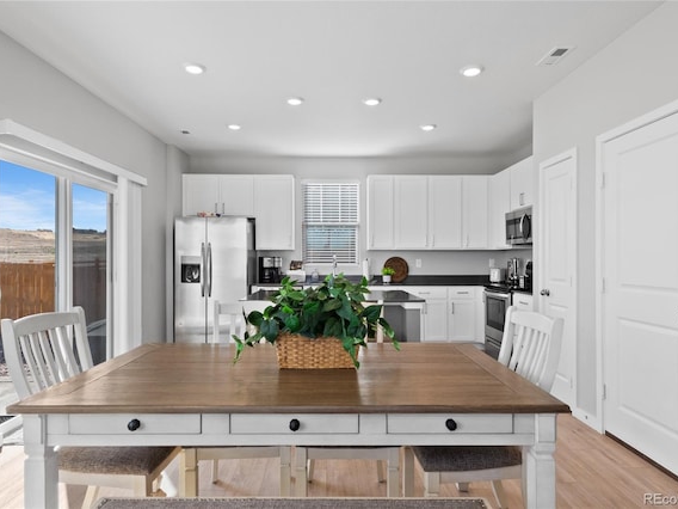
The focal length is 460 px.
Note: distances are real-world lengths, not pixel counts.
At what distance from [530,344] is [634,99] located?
1.83 meters

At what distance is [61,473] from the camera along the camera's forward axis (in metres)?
1.53

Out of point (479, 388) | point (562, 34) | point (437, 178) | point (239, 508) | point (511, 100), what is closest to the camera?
point (239, 508)

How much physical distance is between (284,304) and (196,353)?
1.95 feet

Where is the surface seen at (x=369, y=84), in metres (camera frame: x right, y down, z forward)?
(0.24, -1.35, 3.64)

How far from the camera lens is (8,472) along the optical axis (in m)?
2.45

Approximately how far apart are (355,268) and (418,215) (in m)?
1.14

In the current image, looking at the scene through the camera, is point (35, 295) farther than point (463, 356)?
Yes

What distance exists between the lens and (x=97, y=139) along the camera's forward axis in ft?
13.0

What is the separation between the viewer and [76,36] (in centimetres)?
286

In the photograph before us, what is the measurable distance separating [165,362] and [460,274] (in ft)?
16.8

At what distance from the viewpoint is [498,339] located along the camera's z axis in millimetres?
4984

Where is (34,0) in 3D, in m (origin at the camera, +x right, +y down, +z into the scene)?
(-1.65, -1.37, 2.48)

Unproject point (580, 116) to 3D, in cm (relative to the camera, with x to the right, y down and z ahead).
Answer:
(175, -100, 331)

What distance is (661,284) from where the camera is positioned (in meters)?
2.50

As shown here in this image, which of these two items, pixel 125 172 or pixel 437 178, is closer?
pixel 125 172

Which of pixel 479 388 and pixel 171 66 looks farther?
pixel 171 66

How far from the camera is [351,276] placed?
6348mm

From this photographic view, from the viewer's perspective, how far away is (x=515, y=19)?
2666mm

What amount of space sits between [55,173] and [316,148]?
2.99 meters

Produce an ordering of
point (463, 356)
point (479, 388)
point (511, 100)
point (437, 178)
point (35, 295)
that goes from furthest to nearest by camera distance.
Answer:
1. point (437, 178)
2. point (511, 100)
3. point (35, 295)
4. point (463, 356)
5. point (479, 388)

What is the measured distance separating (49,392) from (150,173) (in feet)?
13.6

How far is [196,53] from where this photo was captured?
121 inches
